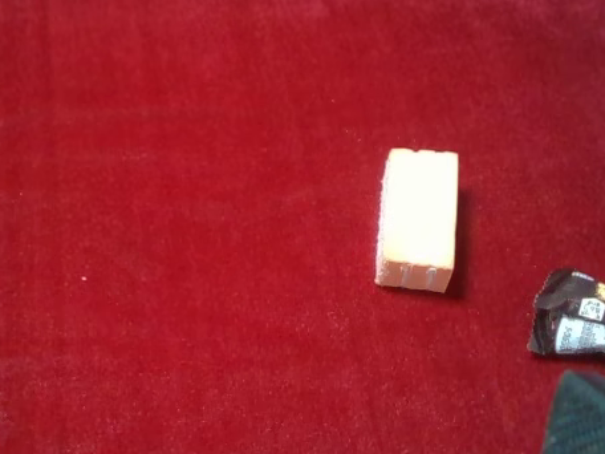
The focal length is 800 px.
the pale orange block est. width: 3.5 centimeters
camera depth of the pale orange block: 38.3 centimeters
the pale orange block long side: 7.0 centimeters
